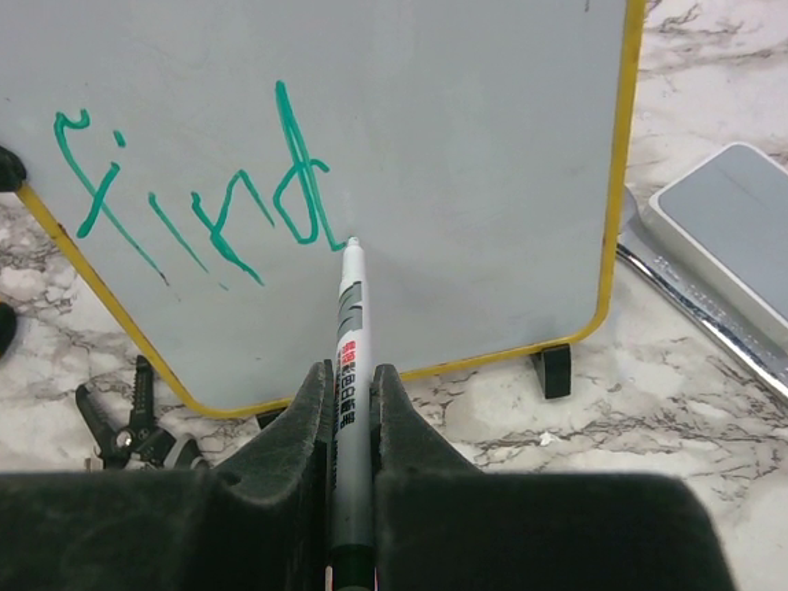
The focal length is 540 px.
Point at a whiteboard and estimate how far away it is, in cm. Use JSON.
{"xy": [210, 126], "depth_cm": 16.8}
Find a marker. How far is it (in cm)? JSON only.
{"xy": [350, 447], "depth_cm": 11.1}
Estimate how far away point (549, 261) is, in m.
0.218
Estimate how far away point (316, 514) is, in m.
0.086
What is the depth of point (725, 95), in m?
0.335
